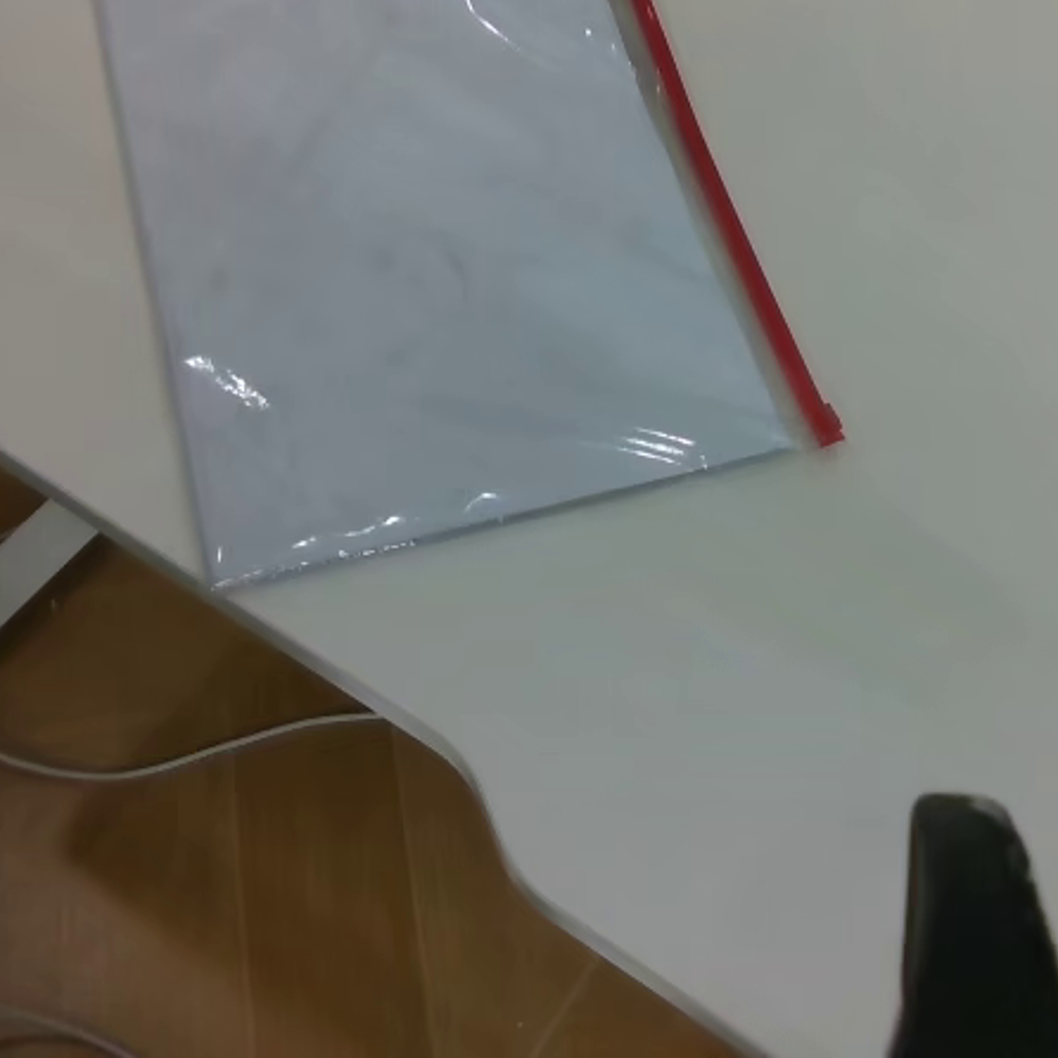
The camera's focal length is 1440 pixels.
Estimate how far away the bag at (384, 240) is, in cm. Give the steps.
True size ≈ 22.5 cm
Opposite edges: (149, 289), (693, 178)
Size in the image = √((693 − 149)² + (289 − 178)²) = 555 px
Depth = focal length × true size ÷ size in the image = 1440 × 22.5 ÷ 555 = 58.4 cm
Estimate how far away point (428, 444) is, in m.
0.543
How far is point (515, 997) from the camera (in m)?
1.217
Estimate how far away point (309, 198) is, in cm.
59.7
